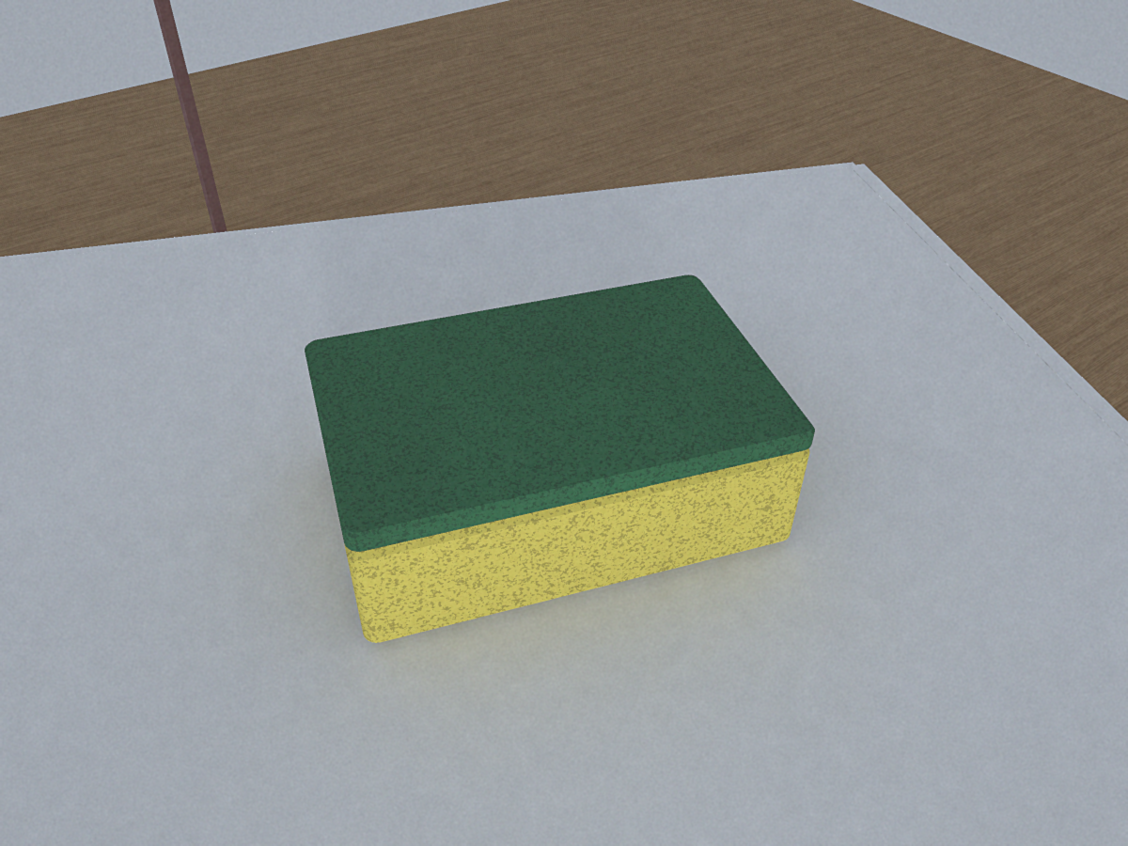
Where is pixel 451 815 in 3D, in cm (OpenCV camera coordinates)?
(-2.3, 8.1, 20.2)

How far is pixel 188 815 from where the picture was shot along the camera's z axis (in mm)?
202

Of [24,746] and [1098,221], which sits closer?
[24,746]

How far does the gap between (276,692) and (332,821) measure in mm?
35

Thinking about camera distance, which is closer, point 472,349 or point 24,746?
point 24,746

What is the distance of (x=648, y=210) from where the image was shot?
1.286ft

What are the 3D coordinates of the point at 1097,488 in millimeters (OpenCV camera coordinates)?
(151, 18, 276)

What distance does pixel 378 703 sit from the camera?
0.222 m

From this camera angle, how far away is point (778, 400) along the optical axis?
24.2 centimetres

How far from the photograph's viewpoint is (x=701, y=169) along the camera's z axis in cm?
381.0

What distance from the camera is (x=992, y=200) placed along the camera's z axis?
3.646 metres

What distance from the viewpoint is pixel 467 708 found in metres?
0.221

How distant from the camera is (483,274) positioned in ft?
1.167

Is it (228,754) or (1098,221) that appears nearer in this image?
(228,754)

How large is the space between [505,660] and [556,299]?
0.332 feet

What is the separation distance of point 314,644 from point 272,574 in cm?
2.6

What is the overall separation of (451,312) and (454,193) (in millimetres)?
3432
